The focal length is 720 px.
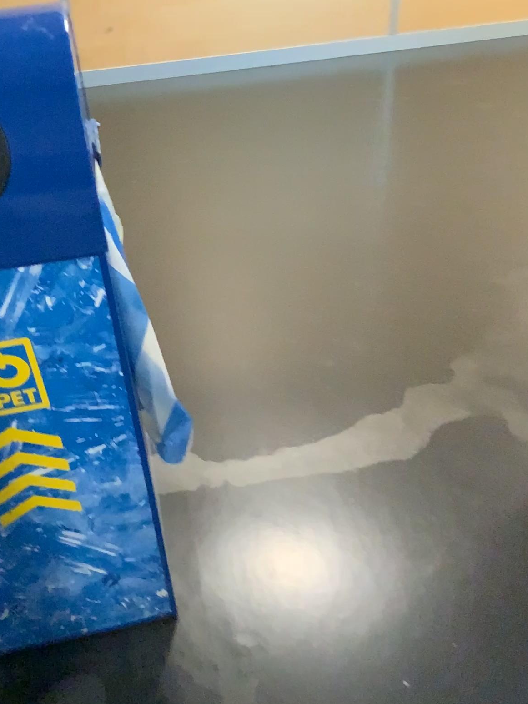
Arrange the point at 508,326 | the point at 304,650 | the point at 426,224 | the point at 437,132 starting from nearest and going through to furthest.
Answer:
1. the point at 304,650
2. the point at 508,326
3. the point at 426,224
4. the point at 437,132

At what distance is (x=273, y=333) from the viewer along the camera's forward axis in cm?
211

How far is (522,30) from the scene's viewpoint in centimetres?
385

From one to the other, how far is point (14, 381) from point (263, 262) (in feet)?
4.91

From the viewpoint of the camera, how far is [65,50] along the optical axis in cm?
82

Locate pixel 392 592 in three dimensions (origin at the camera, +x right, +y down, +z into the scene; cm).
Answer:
(26, 48, 146)

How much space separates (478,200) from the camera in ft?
8.70

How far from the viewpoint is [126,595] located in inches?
52.4

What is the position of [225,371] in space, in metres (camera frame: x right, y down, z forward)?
(-0.11, 0.05, 1.99)

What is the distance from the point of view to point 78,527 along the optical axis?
47.1 inches

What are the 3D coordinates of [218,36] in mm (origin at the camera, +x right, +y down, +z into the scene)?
(-225, -1566, 3605)

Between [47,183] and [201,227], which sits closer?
[47,183]

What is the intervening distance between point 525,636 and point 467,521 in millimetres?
272

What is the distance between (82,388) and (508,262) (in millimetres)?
1726

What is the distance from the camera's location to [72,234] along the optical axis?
859mm

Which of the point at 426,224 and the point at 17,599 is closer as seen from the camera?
the point at 17,599

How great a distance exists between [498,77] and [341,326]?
211 centimetres

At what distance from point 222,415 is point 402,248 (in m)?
0.95

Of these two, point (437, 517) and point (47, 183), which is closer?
point (47, 183)

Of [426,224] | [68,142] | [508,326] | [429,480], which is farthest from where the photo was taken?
[426,224]

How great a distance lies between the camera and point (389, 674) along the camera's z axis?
4.38 feet

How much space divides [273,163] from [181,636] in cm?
204

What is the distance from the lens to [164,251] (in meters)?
2.45
